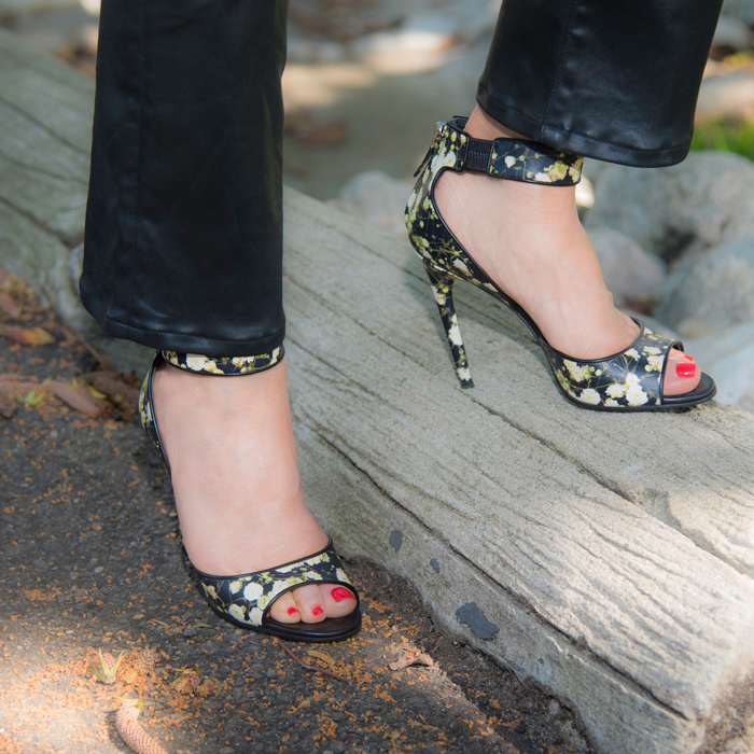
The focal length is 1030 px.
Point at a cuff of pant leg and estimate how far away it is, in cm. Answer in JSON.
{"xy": [580, 139], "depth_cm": 56.9}
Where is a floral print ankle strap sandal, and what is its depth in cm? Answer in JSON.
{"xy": [457, 264], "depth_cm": 66.5}
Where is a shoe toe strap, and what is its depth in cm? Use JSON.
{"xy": [271, 586], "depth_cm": 59.8}
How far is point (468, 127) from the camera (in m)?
0.637
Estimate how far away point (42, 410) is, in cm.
78.2
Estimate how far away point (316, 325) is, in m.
0.759
